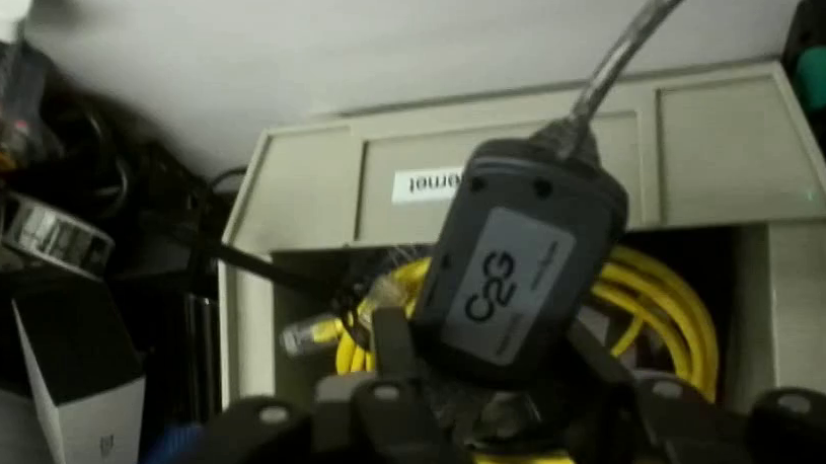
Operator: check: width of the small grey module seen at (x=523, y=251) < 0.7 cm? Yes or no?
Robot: no
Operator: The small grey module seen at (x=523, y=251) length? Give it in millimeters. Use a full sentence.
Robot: The physical length of the small grey module seen at (x=523, y=251) comes to roughly 33 mm.
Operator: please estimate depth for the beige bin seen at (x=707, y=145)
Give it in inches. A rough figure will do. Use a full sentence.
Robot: From the lens, the beige bin seen at (x=707, y=145) is about 9 in away.
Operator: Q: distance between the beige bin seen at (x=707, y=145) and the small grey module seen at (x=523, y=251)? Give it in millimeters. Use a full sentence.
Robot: The distance of the beige bin seen at (x=707, y=145) from the small grey module seen at (x=523, y=251) is about 115 mm.
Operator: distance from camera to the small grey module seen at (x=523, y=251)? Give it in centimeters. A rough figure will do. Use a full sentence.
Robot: The small grey module seen at (x=523, y=251) sits 15 cm from the camera.
